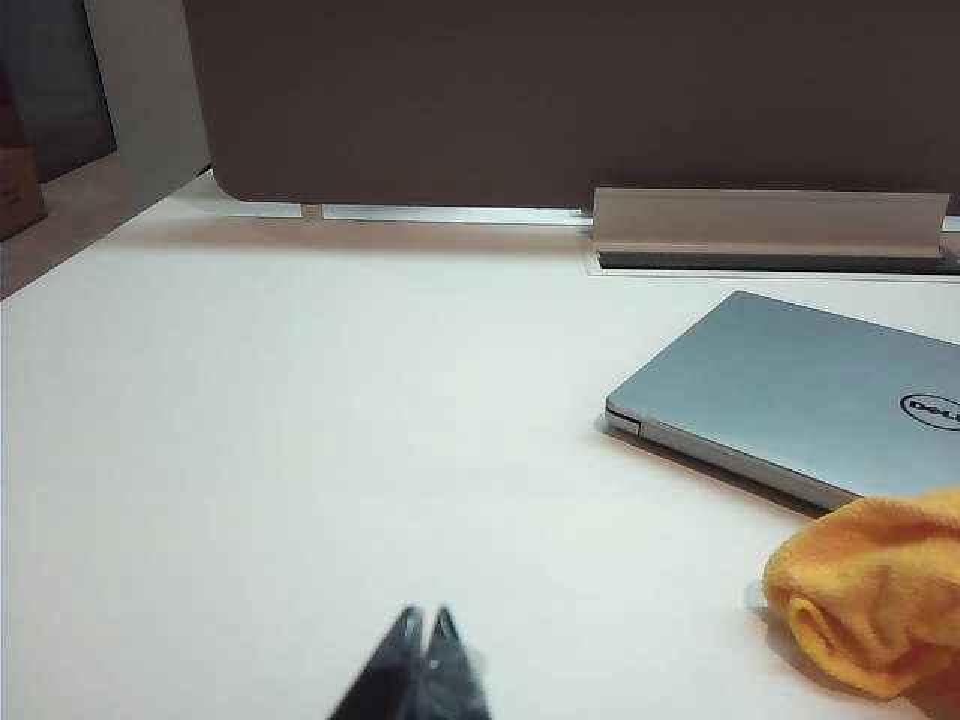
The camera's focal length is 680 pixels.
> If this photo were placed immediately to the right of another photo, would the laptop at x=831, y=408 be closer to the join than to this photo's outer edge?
no
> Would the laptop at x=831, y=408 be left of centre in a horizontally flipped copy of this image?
yes
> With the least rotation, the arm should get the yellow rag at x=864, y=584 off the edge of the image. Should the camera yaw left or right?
left
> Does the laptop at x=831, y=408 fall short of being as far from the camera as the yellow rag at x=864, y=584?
no
